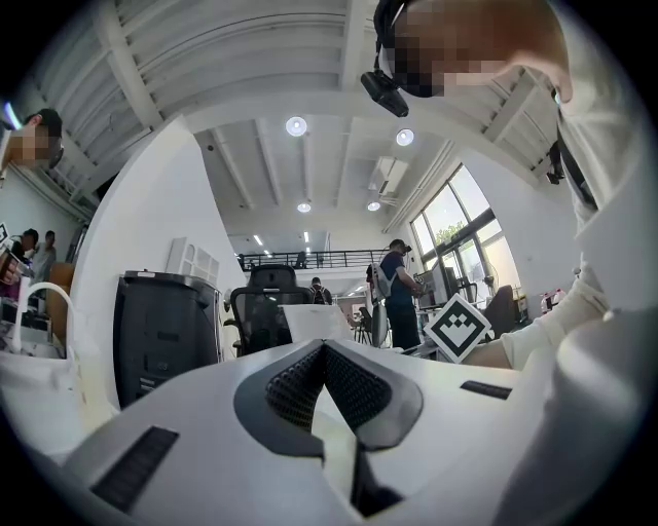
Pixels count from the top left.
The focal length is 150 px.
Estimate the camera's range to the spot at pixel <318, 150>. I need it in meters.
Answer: 4.612 m.
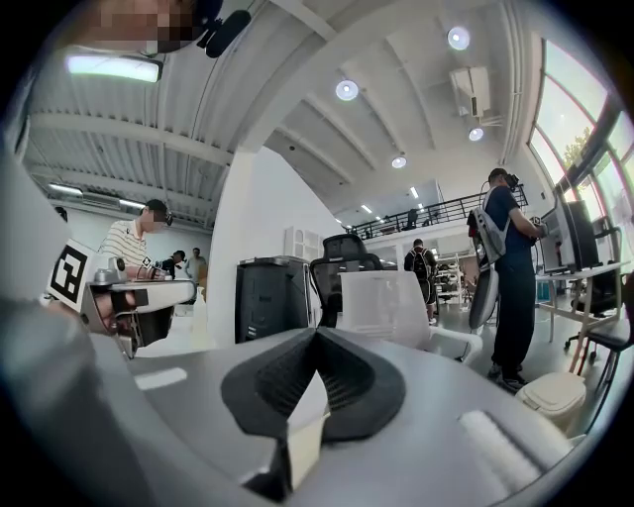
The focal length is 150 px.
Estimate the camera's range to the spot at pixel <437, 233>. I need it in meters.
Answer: 4.357 m.
